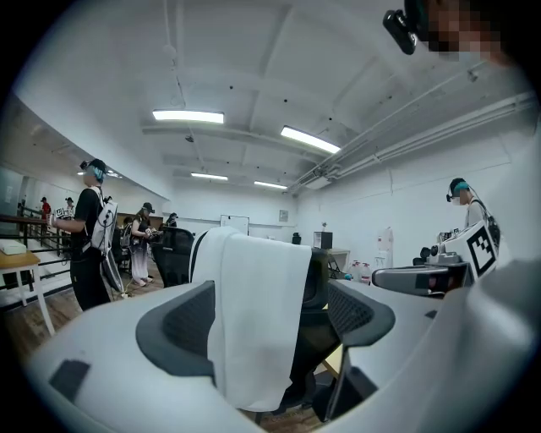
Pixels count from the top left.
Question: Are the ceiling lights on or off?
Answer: Switched on

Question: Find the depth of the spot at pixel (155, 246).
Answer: approx. 0.83 m

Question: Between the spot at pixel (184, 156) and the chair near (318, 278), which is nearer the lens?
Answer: the chair near (318, 278)

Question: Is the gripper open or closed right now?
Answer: The gripper is open.

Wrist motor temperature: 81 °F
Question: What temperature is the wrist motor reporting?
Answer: 81 °F

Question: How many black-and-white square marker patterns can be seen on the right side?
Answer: There is one black-and-white square marker pattern.

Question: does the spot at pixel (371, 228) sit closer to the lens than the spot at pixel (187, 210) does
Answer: yes

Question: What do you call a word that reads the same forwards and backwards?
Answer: A word that reads the same in both directions is called a palindrome.

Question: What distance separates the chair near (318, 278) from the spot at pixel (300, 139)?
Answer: approx. 2.48 m

